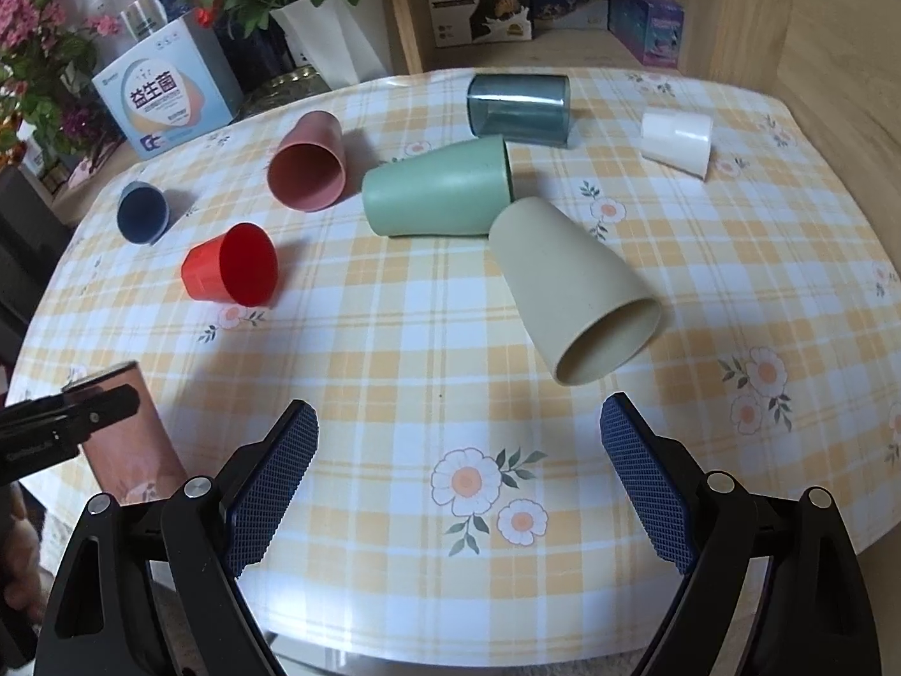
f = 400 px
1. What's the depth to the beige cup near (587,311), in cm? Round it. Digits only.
17
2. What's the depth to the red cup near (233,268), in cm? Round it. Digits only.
25
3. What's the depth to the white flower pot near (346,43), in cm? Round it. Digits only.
41
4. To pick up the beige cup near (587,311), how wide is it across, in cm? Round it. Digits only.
6
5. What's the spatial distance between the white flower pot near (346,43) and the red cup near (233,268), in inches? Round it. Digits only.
13
